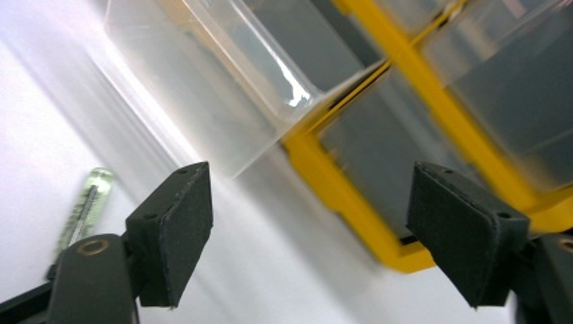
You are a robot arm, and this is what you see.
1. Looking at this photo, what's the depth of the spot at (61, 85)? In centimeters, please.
Maybe 15.9 centimetres.
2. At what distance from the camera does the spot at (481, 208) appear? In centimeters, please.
It's about 6.9 centimetres away.
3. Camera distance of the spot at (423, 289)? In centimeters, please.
It's roughly 26.3 centimetres from the lens.
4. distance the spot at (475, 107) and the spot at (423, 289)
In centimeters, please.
Roughly 17.5 centimetres in a straight line.
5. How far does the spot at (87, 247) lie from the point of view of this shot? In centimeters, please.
I'd say 6.4 centimetres.
